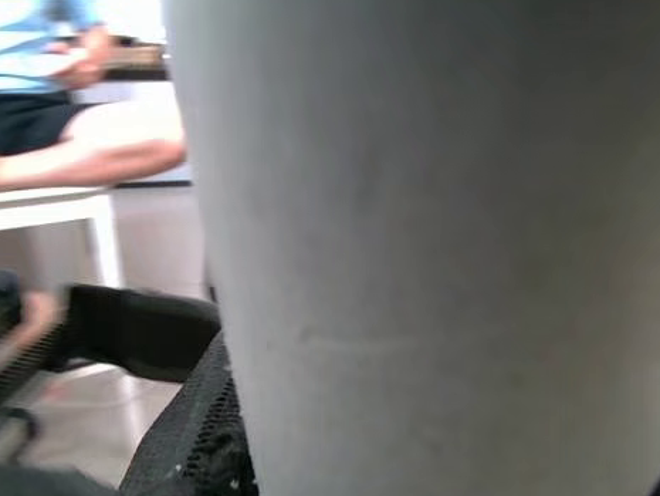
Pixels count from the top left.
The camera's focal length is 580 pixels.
- How far is the spot at pixel x=602, y=192 from where the picture was taken?
[A] 44mm
[B] 75mm
- [A] 44mm
- Give the depth of the leg tube @ x=471, y=196 relative to the camera.
[A] 45mm
[B] 23mm
- [A] 45mm
- Find out if the spot at pixel x=385, y=400 is farther than 40mm from the camera
[A] No
[B] Yes
- [B] Yes
- Report the depth value at the spot at pixel x=374, y=425.
[A] 28mm
[B] 58mm
[C] 118mm
[D] 14mm
- [B] 58mm
- Camera-to-spot at pixel x=504, y=27 range?
[A] 22mm
[B] 40mm
- [B] 40mm
- Estimate the camera's range to the spot at pixel x=193, y=444.
[A] 65mm
[B] 209mm
[C] 374mm
[D] 117mm
- [A] 65mm
- From where this photo was taken, how far away is the spot at pixel x=53, y=341?
[A] 295mm
[B] 88mm
[C] 161mm
- [C] 161mm
